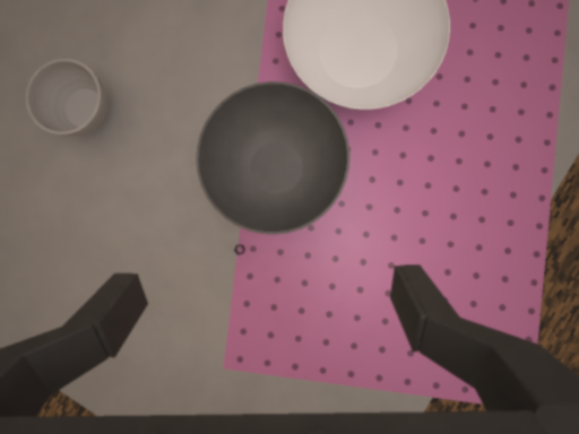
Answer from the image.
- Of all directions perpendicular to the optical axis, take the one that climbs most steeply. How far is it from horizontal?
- 3°.
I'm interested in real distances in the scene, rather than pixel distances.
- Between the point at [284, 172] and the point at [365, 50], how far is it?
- 7.6 inches.
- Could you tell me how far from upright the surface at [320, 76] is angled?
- 57°.
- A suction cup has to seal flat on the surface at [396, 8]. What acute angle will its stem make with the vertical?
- 34°.
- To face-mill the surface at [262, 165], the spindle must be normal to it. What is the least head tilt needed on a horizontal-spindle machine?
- 90°.
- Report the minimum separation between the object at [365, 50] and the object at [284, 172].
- 0.3 inches.
